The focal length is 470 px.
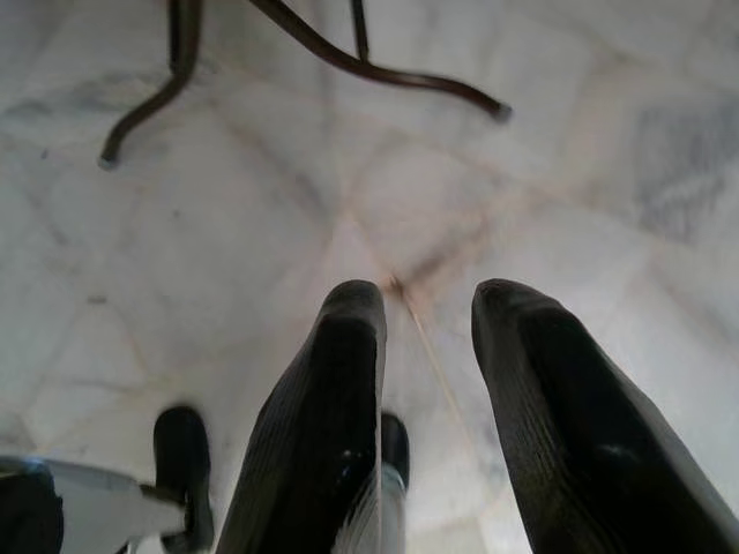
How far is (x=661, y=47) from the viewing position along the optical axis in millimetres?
793

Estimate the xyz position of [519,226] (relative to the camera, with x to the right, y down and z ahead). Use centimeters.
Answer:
(21.4, -6.1, 64.9)

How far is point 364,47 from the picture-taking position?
1.998 ft

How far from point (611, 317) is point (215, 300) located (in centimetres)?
55.4

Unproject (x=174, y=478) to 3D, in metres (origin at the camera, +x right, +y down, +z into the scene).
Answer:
(-0.243, 0.264, 0.584)

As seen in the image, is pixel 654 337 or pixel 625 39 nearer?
pixel 654 337

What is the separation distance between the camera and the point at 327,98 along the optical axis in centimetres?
76.6

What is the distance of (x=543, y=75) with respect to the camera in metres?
0.759

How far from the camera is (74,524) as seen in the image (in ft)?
1.143

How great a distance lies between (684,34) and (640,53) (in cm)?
9.4

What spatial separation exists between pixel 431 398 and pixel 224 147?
533 mm

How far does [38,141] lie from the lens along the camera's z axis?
0.830 meters

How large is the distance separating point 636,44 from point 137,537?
101.4 cm

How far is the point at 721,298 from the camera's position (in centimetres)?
60.4

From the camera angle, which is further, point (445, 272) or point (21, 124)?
point (21, 124)

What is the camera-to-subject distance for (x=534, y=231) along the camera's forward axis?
2.116ft

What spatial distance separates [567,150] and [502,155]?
0.098 m

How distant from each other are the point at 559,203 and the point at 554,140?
109 millimetres

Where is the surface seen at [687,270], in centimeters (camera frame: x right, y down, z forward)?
(43.0, 0.1, 61.5)

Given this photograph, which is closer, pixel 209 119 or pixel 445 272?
pixel 445 272

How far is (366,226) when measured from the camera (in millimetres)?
674
